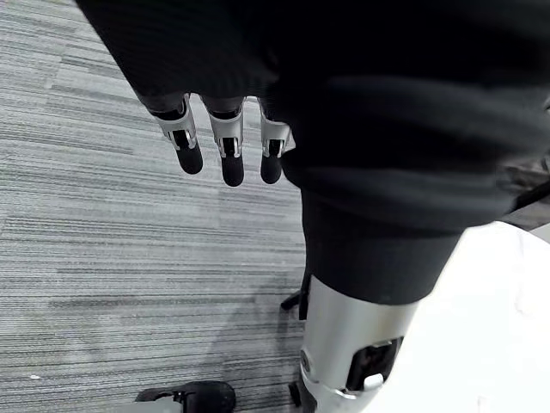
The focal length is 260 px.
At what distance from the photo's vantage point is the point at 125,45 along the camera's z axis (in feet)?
0.20

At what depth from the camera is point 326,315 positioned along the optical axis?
66 millimetres

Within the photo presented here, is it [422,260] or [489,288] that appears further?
[489,288]

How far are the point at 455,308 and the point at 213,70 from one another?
16.34 inches

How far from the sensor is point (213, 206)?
0.71m

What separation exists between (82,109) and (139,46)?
87.5cm

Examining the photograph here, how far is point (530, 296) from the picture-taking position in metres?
0.41

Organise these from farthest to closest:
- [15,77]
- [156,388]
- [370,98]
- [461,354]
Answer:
[15,77]
[156,388]
[461,354]
[370,98]

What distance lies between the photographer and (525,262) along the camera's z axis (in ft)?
1.46

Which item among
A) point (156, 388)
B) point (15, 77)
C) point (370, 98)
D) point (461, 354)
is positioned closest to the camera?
point (370, 98)

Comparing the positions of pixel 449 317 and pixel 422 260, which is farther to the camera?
pixel 449 317

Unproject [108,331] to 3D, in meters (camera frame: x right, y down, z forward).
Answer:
(-0.344, 0.233, 0.522)

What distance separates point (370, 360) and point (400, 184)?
0.05 metres

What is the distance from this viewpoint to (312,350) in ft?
0.24

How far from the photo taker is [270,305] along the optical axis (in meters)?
0.65

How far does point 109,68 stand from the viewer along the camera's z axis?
81.7cm

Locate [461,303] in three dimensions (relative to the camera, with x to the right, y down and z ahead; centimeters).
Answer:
(24.8, 12.1, 35.7)

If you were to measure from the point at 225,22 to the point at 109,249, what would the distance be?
2.169ft

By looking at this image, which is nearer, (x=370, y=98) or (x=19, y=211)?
(x=370, y=98)

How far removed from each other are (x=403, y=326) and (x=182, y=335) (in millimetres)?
597

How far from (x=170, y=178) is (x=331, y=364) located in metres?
0.73

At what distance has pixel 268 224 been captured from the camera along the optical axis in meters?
0.75

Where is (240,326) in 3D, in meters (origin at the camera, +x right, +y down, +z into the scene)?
(-0.095, 0.258, 0.602)
